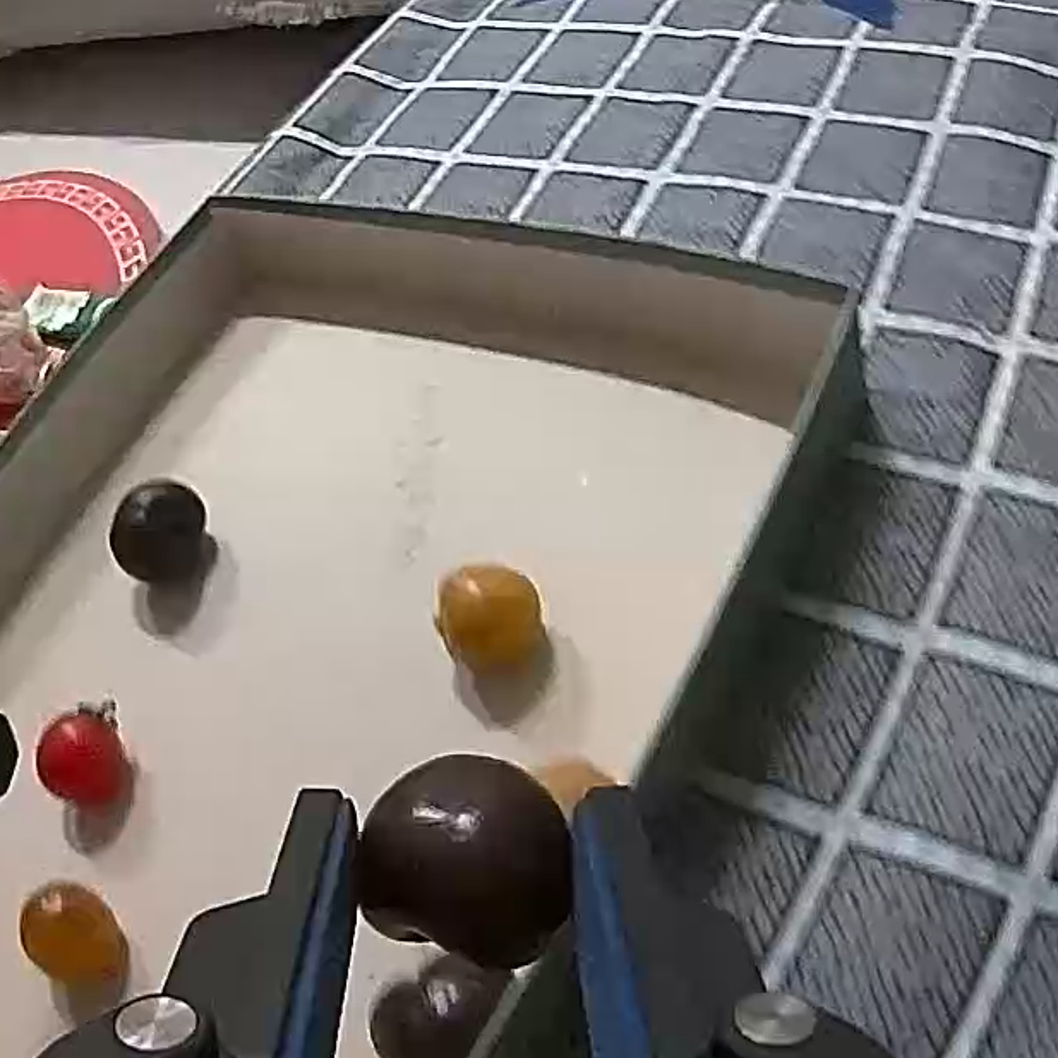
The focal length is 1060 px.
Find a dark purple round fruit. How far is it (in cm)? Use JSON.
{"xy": [468, 839], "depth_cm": 11.6}
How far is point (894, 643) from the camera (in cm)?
20.1
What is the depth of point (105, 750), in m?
0.232
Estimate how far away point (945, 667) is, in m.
0.193
